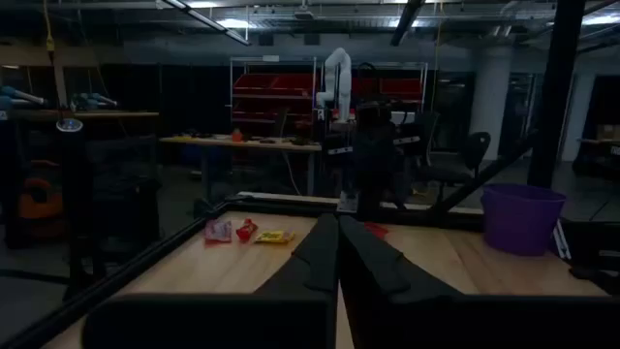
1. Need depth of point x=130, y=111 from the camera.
approximately 4.14 m
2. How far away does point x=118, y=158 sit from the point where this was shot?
approximately 3.52 m
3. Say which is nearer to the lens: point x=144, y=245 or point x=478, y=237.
point x=478, y=237
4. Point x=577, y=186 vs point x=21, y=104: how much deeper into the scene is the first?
approximately 1.09 m
